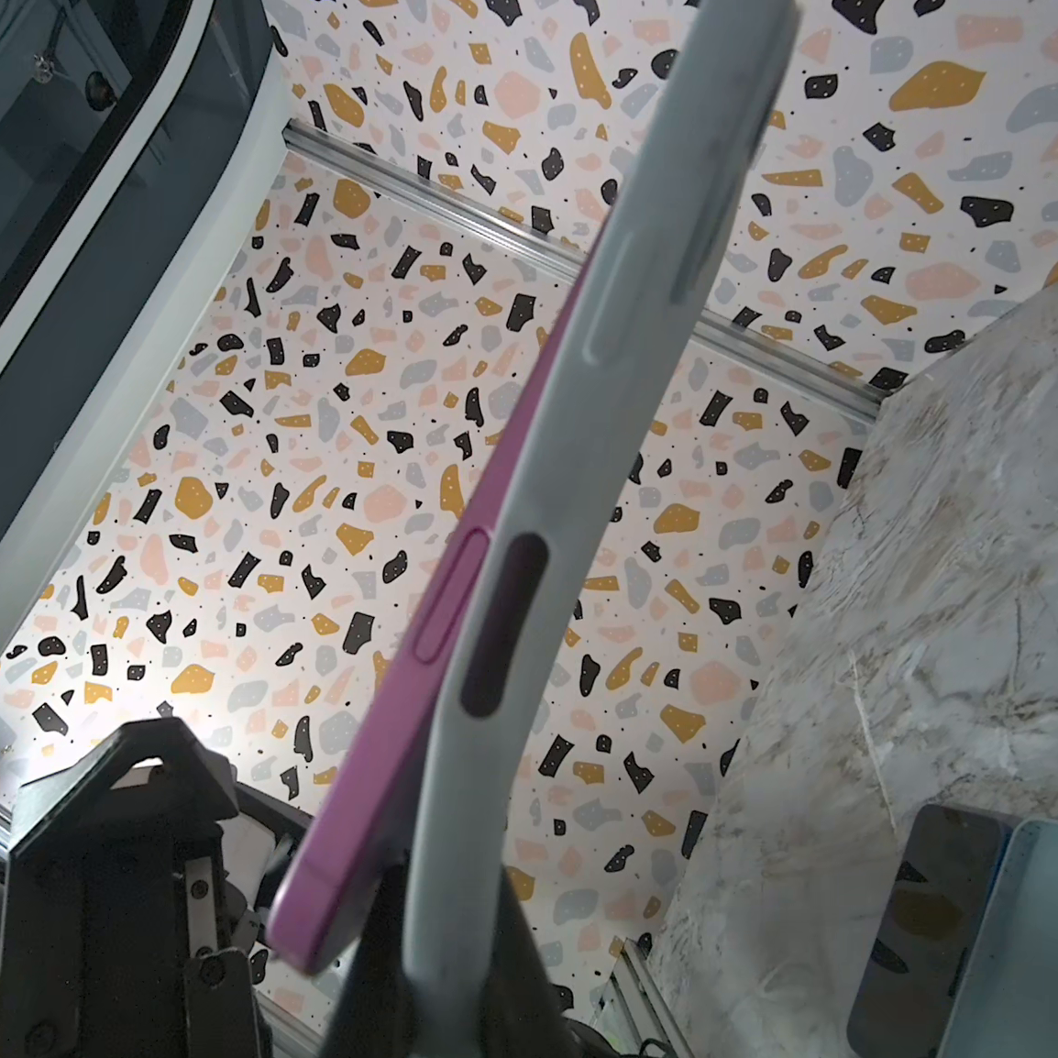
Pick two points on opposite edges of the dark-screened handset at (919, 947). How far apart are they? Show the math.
Real size ≈ 5.0 cm
Edge pixels: (878, 934), (964, 963)
Size in pixels = √((964 - 878)² + (963 - 934)²) = 91 px
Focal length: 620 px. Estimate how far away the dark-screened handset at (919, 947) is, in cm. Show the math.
Depth = focal length · real size / size in pixels = 620 · 5.0 / 91 = 34.1 cm
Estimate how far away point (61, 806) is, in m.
0.17
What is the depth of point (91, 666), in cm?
89.1
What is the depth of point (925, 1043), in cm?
32.4
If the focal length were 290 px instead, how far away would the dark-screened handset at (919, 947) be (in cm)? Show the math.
Depth = focal length · real size / size in pixels = 290 · 5.0 / 91 = 15.9 cm
